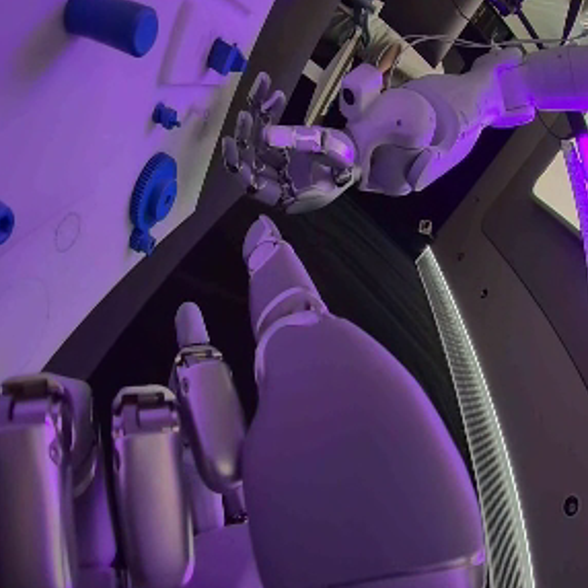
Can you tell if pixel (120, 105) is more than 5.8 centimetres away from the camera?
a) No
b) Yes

b)

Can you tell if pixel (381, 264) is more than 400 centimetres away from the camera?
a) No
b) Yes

a)

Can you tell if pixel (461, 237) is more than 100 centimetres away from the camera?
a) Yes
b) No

a)

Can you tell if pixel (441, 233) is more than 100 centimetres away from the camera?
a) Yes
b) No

a)

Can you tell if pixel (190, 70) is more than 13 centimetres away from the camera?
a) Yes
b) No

a)

